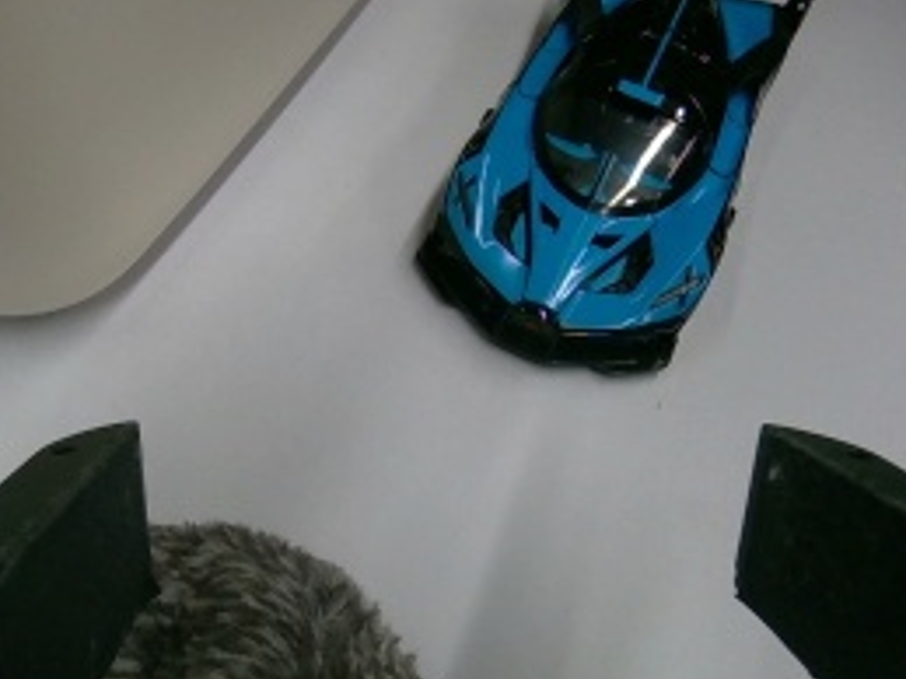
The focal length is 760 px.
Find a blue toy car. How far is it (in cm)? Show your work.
Position in the image: (571, 250)
Edge pixels: (500, 104), (729, 200)
Size in the image = sqrt((729 - 500)^2 + (200 - 104)^2) = 248 px
Physical size: about 6.2 cm
Distance = focal length * physical size / size in the image = 760 * 6.2 / 248 = 19.0 cm
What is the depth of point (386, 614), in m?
0.152
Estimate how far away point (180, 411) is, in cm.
16.8
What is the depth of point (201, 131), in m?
0.172
